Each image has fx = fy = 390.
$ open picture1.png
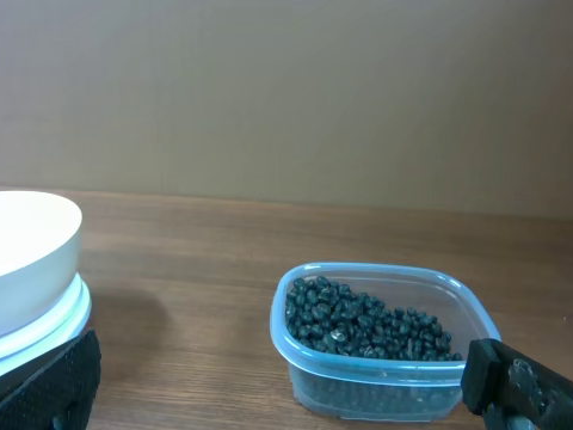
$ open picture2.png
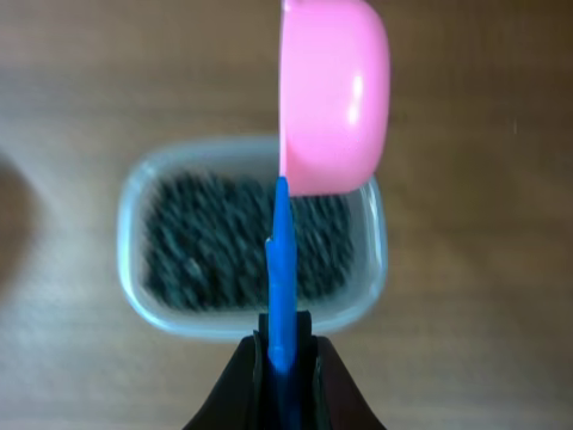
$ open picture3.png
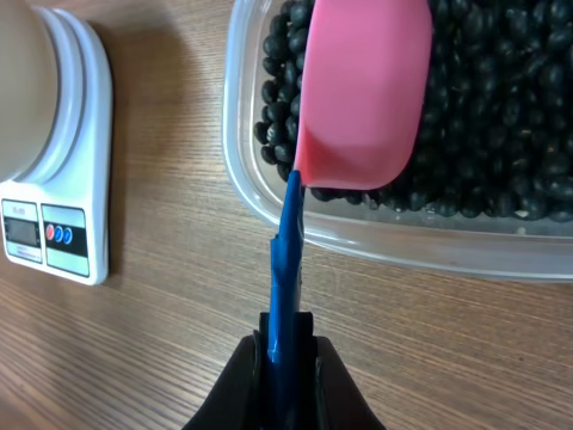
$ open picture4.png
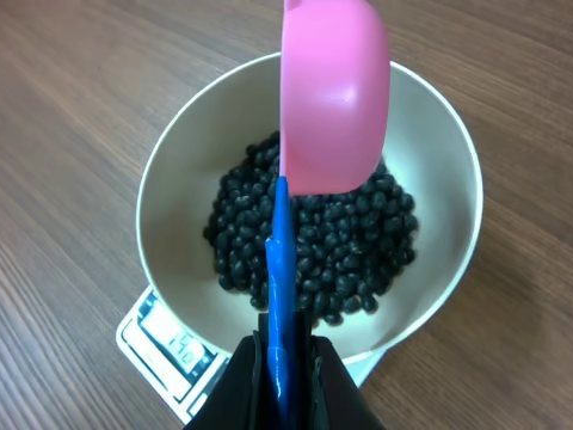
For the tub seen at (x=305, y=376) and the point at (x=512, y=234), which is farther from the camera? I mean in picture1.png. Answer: the point at (x=512, y=234)
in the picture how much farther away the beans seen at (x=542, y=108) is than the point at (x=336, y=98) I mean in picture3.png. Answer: 2.4cm
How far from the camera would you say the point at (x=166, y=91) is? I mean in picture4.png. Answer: 36.9cm
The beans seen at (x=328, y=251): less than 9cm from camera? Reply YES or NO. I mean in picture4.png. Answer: NO
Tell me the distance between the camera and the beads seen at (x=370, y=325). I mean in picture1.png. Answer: 30.2cm
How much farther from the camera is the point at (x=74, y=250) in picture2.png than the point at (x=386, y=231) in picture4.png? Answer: 8.0cm
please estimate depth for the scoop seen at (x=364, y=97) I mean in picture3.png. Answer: 11.7cm
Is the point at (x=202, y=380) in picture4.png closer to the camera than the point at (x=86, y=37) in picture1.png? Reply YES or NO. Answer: YES
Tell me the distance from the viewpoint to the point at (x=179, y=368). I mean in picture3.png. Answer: 27.5cm
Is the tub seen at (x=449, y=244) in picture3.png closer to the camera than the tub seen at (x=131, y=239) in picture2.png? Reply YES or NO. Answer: YES
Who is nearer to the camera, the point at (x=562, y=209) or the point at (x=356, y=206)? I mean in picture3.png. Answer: the point at (x=562, y=209)
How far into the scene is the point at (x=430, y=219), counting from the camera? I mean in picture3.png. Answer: 15.6cm
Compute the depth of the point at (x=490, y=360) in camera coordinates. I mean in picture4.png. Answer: 23.3cm
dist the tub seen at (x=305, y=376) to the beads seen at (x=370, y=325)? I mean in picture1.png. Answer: 6.8cm
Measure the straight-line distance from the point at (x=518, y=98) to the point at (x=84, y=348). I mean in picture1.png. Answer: 64.1cm
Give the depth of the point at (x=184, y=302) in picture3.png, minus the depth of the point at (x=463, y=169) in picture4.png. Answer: 9.2cm
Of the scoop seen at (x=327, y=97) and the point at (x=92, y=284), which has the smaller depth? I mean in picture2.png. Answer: the scoop seen at (x=327, y=97)
